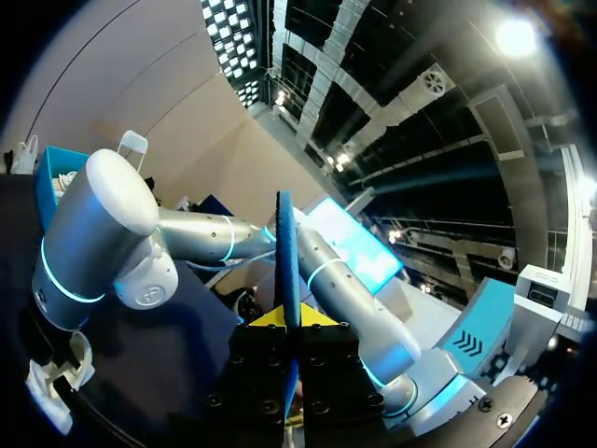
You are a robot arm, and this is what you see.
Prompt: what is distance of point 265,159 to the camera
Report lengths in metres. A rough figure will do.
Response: 2.29 m

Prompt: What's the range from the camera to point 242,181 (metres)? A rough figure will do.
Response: 2.27 m

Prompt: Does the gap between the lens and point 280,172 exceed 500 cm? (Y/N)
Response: N

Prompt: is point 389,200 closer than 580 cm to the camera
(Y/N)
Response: N

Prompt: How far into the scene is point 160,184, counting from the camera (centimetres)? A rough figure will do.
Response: 216 cm

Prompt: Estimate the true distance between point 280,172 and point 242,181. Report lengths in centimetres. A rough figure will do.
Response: 46 cm

